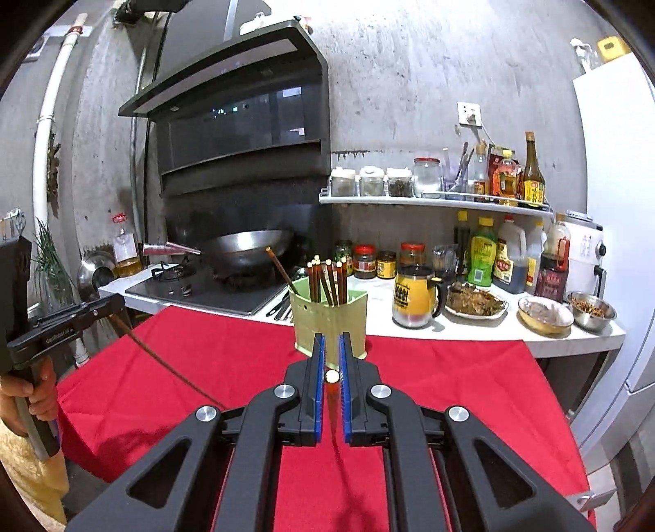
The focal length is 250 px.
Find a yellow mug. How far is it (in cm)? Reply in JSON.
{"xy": [419, 292], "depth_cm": 52.4}
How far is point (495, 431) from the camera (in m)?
0.26
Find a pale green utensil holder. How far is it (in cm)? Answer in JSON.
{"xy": [312, 318], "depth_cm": 43.8}
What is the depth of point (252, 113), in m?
0.79
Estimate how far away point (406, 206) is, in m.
0.84
